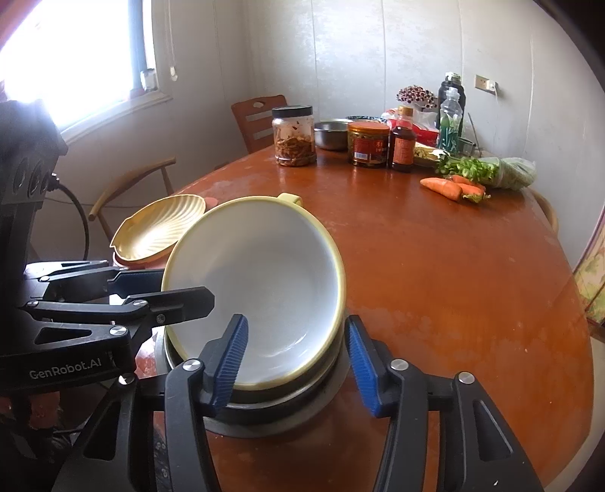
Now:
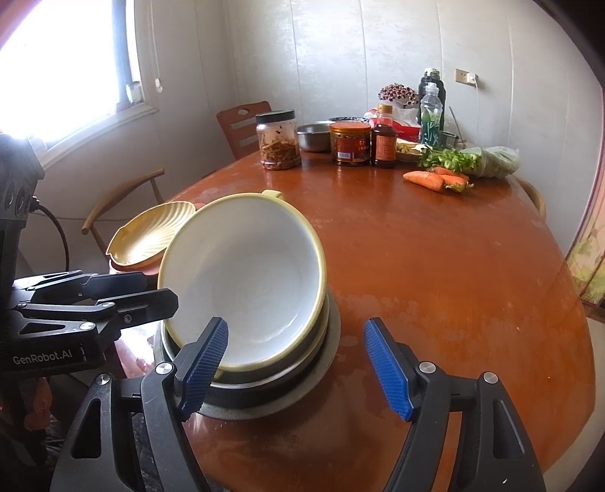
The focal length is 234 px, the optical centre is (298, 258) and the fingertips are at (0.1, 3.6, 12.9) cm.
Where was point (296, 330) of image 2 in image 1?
[310, 347]
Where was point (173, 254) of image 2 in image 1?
[181, 253]
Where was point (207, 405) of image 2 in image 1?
[211, 420]
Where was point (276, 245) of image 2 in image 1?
[292, 252]
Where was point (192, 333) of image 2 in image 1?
[196, 346]
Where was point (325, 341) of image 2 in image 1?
[338, 358]
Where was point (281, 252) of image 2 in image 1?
[296, 261]
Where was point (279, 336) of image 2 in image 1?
[291, 351]
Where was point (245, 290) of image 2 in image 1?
[255, 301]
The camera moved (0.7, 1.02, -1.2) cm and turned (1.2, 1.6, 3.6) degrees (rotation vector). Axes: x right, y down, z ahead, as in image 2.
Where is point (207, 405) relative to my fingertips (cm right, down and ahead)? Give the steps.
Match in image 1: (211, 420)
Lens distortion: too large to triangulate
Depth ≈ 11.8 cm
Right of the camera ≈ -5.7 cm
Down from the camera ≈ 9.2 cm
Offset = (right, down, depth) - fingertips = (-5.7, 9.2, 11.8) - (0.1, 3.6, 12.9) = (-5.8, 5.6, -1.1) cm
Is that point where the fingertips would close? no
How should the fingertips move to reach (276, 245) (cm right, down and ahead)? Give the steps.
Match in image 1: (292, 252)
Lens distortion: too large to triangulate
Depth ≈ 16.6 cm
Right of the camera = (x - centre x) * depth / focal length = (276 - 298) * 16.6 / 234 = -1.6 cm
Down from the camera = (y - centre y) * depth / focal length = (245 - 258) * 16.6 / 234 = -0.9 cm
Offset = (right, down, depth) - fingertips = (-1.6, -0.9, 16.6) - (0.1, 3.6, 12.9) = (-1.7, -4.5, 3.7) cm
Is that point where the fingertips would close? no
